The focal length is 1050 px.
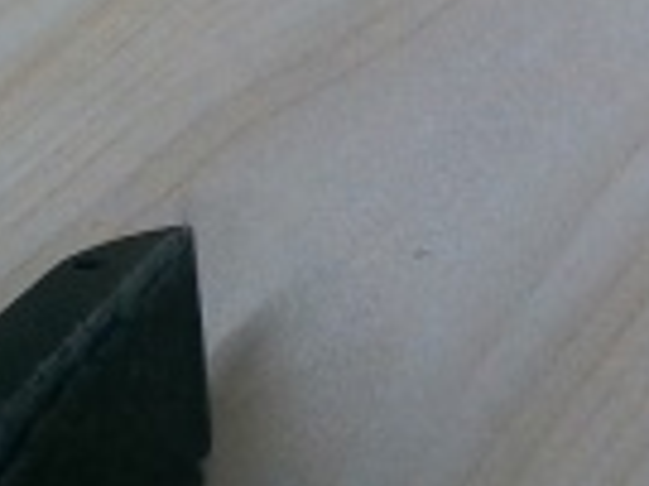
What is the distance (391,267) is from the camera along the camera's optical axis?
111 millimetres

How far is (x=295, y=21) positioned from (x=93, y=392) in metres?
0.06

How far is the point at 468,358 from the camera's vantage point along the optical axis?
0.11 meters

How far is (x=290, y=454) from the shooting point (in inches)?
4.18

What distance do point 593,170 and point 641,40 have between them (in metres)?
0.02

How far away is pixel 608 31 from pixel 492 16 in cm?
1.3

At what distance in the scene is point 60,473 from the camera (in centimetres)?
7.1

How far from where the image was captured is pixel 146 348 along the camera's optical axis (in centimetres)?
8.2

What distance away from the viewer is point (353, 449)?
0.10 metres

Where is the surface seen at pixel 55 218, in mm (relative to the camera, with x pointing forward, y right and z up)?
(120, -28, 3)

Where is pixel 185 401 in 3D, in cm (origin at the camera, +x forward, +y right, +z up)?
(8.8, -1.1, -1.3)

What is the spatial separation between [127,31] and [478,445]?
63 mm

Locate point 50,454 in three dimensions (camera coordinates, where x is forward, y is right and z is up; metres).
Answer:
(0.071, -0.017, -0.013)

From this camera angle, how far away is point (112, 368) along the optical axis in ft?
0.26

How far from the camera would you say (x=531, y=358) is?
105 millimetres

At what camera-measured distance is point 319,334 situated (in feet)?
0.36
